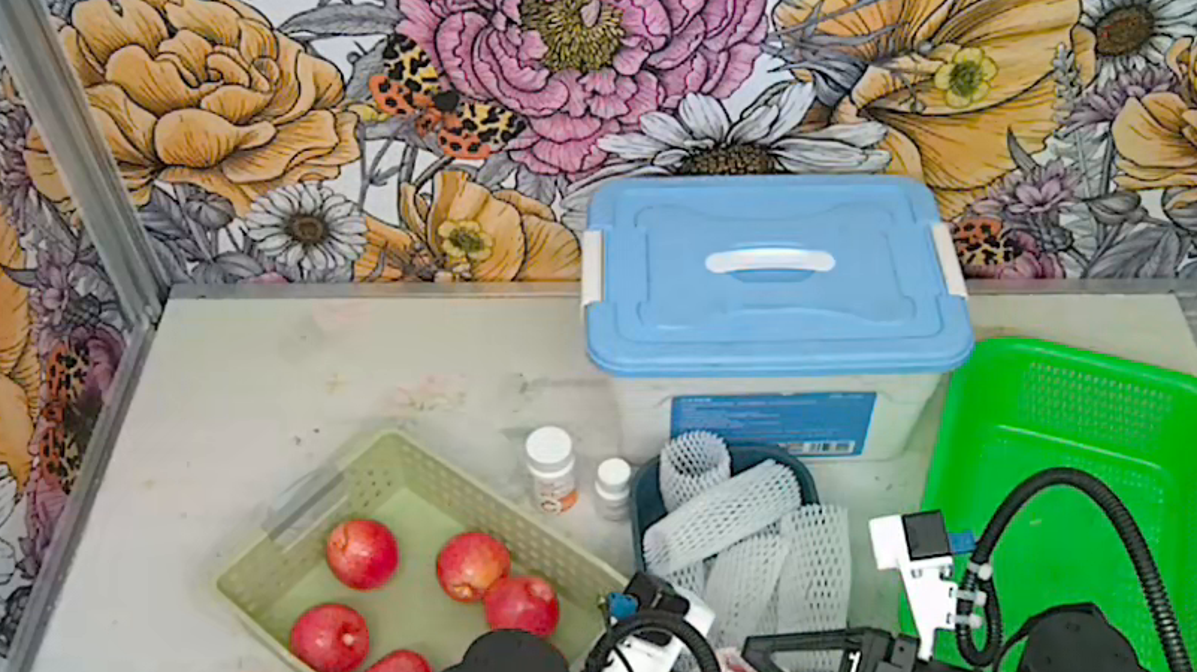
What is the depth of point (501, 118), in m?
1.123
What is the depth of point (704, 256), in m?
1.025
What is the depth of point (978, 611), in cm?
69.5
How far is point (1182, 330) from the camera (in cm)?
121.0
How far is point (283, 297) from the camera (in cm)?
125.7
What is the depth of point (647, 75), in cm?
108.4
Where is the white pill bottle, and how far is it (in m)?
(549, 448), 1.017 m
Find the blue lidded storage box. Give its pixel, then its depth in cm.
(816, 315), 97.6 cm
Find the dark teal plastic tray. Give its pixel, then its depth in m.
(647, 495), 1.003 m
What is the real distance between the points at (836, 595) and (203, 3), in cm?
75.9
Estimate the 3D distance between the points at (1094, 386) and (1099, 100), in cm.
28.1
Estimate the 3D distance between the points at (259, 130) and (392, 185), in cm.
14.0
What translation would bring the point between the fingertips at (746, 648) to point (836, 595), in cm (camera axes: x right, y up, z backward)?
8.6, 0.2, -17.7
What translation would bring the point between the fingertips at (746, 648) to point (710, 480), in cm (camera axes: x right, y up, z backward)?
-0.8, 8.7, -25.0
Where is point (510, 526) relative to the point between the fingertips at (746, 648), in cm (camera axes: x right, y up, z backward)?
-17.9, 4.6, -26.5
